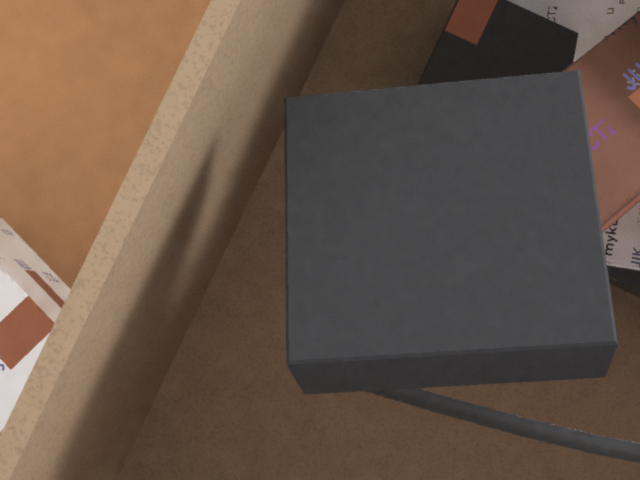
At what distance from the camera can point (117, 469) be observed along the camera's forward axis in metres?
0.446

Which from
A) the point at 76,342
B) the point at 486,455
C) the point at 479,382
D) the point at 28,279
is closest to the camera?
the point at 76,342

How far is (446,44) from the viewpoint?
1.406 feet

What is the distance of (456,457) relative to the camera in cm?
46.0

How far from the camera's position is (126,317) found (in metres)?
0.298

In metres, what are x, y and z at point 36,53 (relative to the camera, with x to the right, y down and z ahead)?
(-0.128, -0.084, 0.474)

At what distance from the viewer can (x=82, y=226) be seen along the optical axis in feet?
1.538

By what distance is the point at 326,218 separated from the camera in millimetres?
278

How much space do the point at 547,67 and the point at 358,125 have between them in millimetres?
166

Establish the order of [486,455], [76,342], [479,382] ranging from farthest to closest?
[486,455], [479,382], [76,342]

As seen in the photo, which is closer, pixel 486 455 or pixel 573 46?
pixel 573 46

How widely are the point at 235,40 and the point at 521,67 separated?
0.191 metres

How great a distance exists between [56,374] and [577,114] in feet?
0.490

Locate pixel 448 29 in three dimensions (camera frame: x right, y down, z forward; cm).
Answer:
(5.2, -8.6, 42.8)

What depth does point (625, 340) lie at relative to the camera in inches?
18.21

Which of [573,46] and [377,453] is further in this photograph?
[377,453]

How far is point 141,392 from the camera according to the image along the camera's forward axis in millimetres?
407

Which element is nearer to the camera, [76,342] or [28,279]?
[76,342]

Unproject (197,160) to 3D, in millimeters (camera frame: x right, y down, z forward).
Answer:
(-34, -22, 294)

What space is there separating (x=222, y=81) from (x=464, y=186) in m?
0.069

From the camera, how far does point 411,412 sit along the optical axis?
1.512 ft

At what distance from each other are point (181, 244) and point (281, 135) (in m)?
0.144

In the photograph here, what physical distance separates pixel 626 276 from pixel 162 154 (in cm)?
24.2
